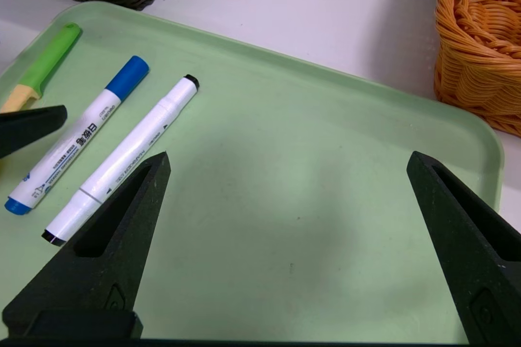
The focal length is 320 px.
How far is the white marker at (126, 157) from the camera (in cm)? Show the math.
Physical size ≈ 15.1 cm
Opposite edges: (49, 241), (197, 80)
Size in the image = sqrt((197 - 49)^2 + (241 - 80)^2) = 219 px
Distance from the camera = focal length * physical size / size in the image = 320 * 15.1 / 219 = 22.1 cm
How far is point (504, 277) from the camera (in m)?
0.07
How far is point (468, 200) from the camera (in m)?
0.10
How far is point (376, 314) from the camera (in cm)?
19.2
